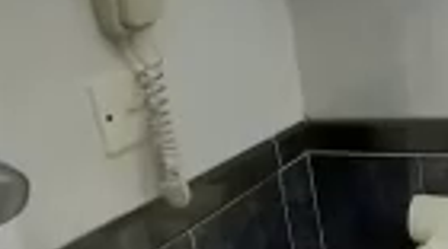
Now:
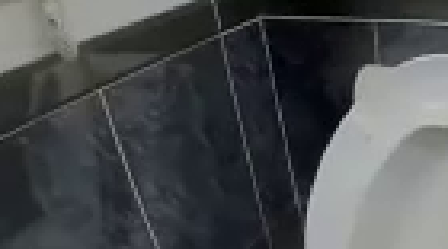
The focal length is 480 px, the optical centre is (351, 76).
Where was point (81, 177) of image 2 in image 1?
out of view
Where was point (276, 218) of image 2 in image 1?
out of view
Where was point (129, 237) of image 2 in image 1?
out of view
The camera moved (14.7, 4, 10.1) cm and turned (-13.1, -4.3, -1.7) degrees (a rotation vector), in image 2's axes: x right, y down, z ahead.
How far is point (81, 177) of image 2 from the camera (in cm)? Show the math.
In image 1: out of view, so can't triangulate
Estimated depth ≈ 57.2 cm
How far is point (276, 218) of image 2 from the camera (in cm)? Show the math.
In image 1: out of view, so can't triangulate
Estimated depth ≈ 95.4 cm
